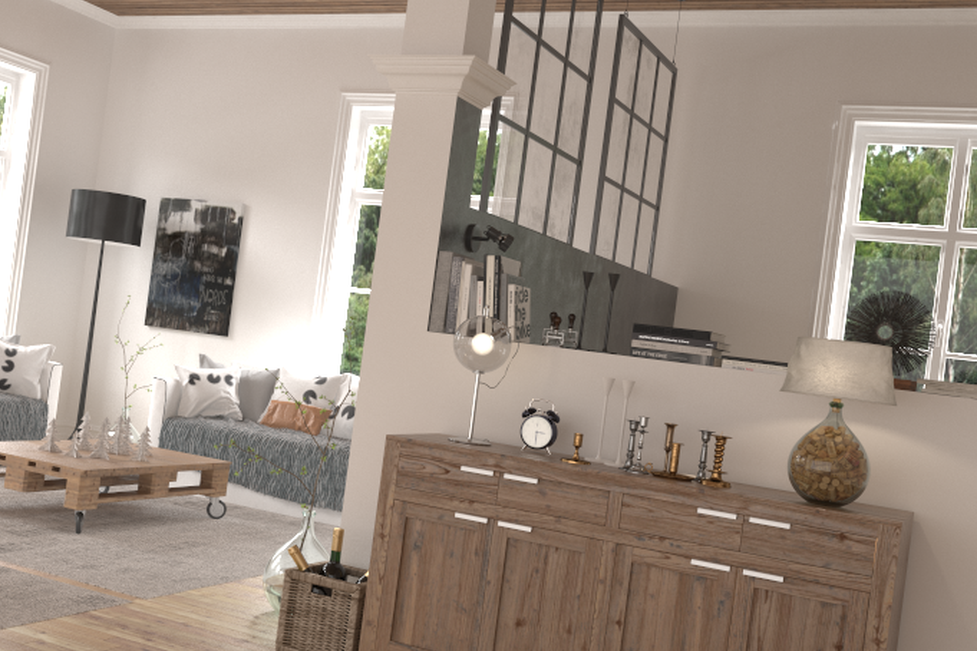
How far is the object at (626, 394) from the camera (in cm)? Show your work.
Endpoints: (628, 379), (617, 465)
True size ~ 25.7 cm
Size in the image = sqrt((628 - 617)**2 + (465 - 379)**2) = 87 px
Focal length ~ 1270 px
Depth = focal length * true size / size in the image = 1270 * 25.7 / 87 = 375.2 cm
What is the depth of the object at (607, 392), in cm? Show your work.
Endpoints: (610, 376), (595, 461)
True size ~ 26.0 cm
Size in the image = sqrt((610 - 595)**2 + (461 - 376)**2) = 86 px
Depth = focal length * true size / size in the image = 1270 * 26.0 / 86 = 384.0 cm
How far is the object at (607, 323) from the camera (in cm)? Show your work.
Endpoints: (616, 272), (598, 349)
True size ~ 25.4 cm
Size in the image = sqrt((616 - 598)**2 + (349 - 272)**2) = 79 px
Depth = focal length * true size / size in the image = 1270 * 25.4 / 79 = 408.3 cm
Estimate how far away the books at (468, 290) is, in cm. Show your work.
Endpoints: (462, 261), (456, 329)
True size ~ 23.1 cm
Size in the image = sqrt((462 - 456)**2 + (329 - 261)**2) = 68 px
Depth = focal length * true size / size in the image = 1270 * 23.1 / 68 = 431.4 cm
